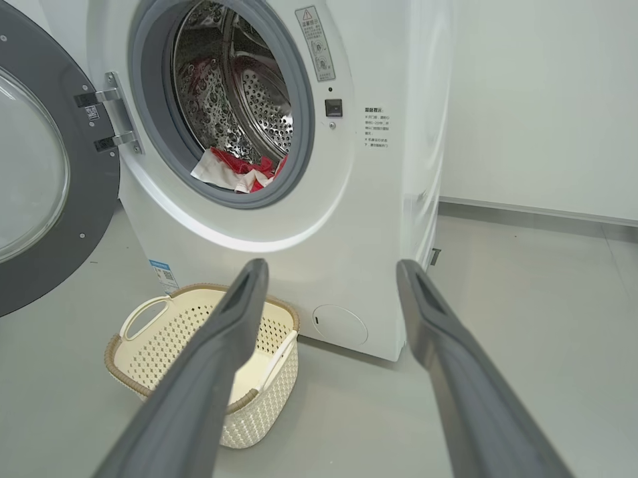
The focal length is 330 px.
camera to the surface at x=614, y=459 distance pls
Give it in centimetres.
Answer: around 44.5 cm
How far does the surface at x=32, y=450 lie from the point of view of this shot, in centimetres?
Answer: around 52.1 cm
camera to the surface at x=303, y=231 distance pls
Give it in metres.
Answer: around 0.536 m
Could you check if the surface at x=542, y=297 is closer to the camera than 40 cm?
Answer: no
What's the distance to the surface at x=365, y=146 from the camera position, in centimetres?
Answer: around 41.4 cm
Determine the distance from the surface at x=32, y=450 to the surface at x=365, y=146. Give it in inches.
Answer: around 28.8 in
